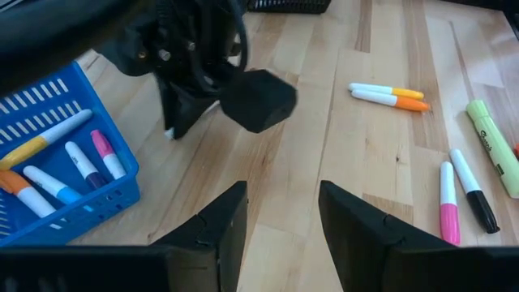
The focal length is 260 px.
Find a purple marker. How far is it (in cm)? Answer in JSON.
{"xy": [92, 177], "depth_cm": 22.3}
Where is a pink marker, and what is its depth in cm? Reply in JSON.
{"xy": [449, 222], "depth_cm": 22.1}
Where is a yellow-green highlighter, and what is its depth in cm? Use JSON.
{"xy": [496, 146], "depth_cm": 26.8}
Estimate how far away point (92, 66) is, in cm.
32.3
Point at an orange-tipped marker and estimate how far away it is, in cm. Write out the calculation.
Pixel: (402, 102)
Edge pixels: (352, 92), (429, 108)
Size in the image = √((429 − 352)² + (108 − 92)²) = 79 px
Actual size ≈ 9.0 cm
Depth = focal length × actual size / size in the image = 260 × 9.0 / 79 = 29.6 cm
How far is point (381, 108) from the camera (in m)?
0.309
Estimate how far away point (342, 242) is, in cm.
8.3
